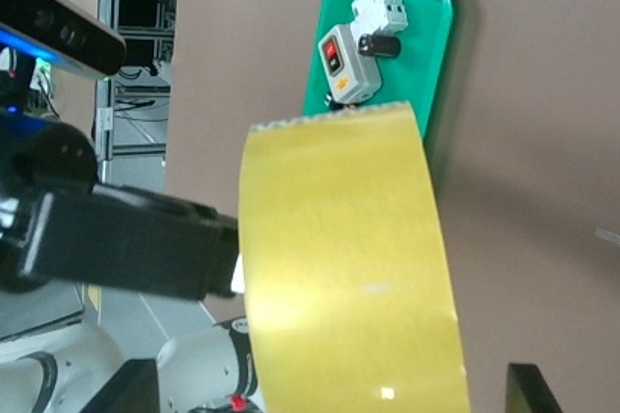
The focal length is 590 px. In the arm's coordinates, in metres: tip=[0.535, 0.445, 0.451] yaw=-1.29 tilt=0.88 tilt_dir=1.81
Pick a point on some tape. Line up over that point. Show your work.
Tape: pixel (351, 281)
Where the gripper would land: (338, 375)
Gap right in the image ≈ 0.013 m
Gap up in the image ≈ 0.032 m
Image right, in the arm's axes = (cos(yaw), sin(yaw)) = (cos(-1.29), sin(-1.29)) = (0.277, -0.961)
Image up, in the arm's axes = (-sin(yaw), cos(yaw)) = (0.961, 0.277)
Move = gap right × image right + gap up × image up = 0.013 × (0.277, -0.961) + 0.032 × (0.961, 0.277) = (0.034, -0.004) m
Goal = tip + move = (0.535, 0.445) + (0.034, -0.004) = (0.569, 0.441) m
Distance to move = √(0.034² + (-0.004)²) = 0.034 m
Lined up before the move (within 0.02 m)? 0.034 ≥ 0.02, so no
